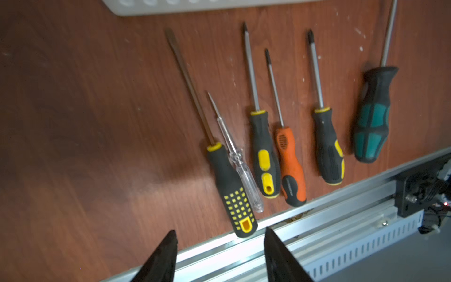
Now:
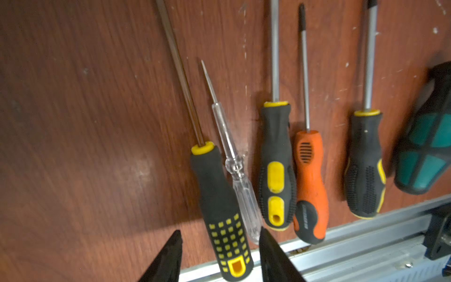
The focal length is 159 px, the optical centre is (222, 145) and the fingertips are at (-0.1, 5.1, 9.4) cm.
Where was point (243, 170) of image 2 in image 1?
[242, 159]
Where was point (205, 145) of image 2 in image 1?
[216, 145]
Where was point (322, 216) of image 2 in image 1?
[300, 184]
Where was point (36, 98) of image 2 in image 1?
[111, 128]
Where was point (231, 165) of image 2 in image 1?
[234, 156]
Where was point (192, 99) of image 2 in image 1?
[204, 116]
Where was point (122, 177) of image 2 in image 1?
[162, 172]
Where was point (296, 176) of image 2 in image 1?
[279, 159]
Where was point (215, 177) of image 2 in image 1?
[224, 165]
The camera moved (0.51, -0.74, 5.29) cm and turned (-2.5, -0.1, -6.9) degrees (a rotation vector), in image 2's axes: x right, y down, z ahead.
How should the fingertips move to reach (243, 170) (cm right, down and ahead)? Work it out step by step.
Match in image 1: (242, 159)
Lens distortion: small
Without the rotation = (242, 159) rotated by (2.5, 0.1, 6.9) degrees = (241, 154)
Parallax in y = 154 − 170 = -16 px
Pixels from centre = 154 − 145 = 9 px
Depth = (focal length × move down − pixels from centre × move ahead) / parallax = (159 × (-0.74) − 9 × 5.29) / (-16) = (-117.66 − 47.61) / (-16) = -165.27 / (-16) = 10.3 cm
Right of the camera = (x − centre x) × depth / focal length = (243 − 222) × 10.3 / 159 = 1.4 cm
Down from the camera = (y − centre y) × depth / focal length = (170 − 145) × 10.3 / 159 = 1.6 cm
From the fingertips = (right, down, depth) − fingertips = (1.4, 1.6, 10.3) − (-0.1, 5.1, 9.4) = (1.5, -3.5, 0.9) cm
Between the fingers? no
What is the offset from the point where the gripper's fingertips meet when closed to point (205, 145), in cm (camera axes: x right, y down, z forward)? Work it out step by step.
Match in image 1: (216, 145)
Lens distortion: small, but non-square pixels can throw off triangulation
Estimated depth ≈ 10.0 cm
Right of the camera = (x − centre x) × depth / focal length = (205 − 222) × 10.0 / 159 = -1.1 cm
Down from the camera = (y − centre y) × depth / focal length = (145 − 145) × 10.0 / 159 = 0.0 cm
From the fingertips = (right, down, depth) − fingertips = (-1.1, 0.0, 10.0) − (-0.1, 5.1, 9.4) = (-1.0, -5.1, 0.6) cm
Between the fingers? no
